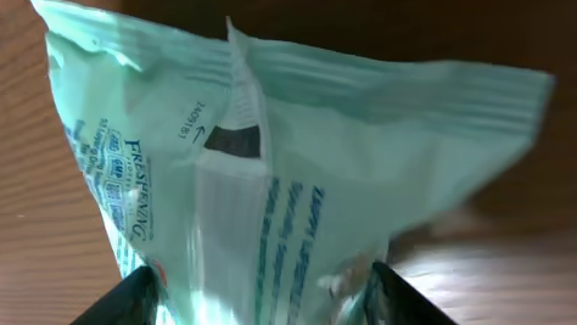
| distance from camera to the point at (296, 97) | 80 millimeters |
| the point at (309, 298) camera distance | 77 millimeters |
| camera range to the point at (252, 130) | 72 millimeters |
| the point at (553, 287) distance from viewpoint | 92 millimeters |
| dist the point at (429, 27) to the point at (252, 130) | 37 millimeters |
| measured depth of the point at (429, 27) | 73 millimeters |
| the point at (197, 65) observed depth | 82 millimeters |
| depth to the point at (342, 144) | 76 millimeters |
